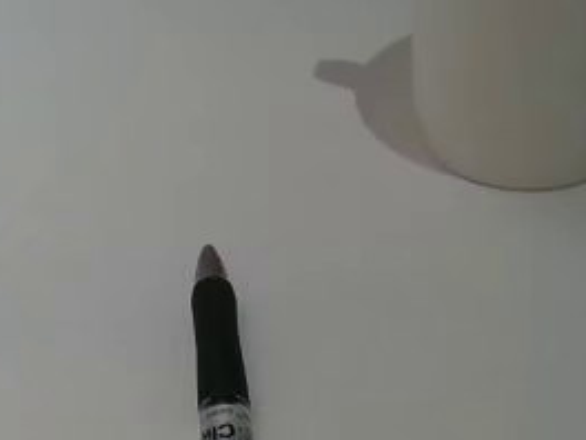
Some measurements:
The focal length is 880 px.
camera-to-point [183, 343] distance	23 cm.
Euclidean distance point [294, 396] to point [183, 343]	3 cm.
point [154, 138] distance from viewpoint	30 cm.
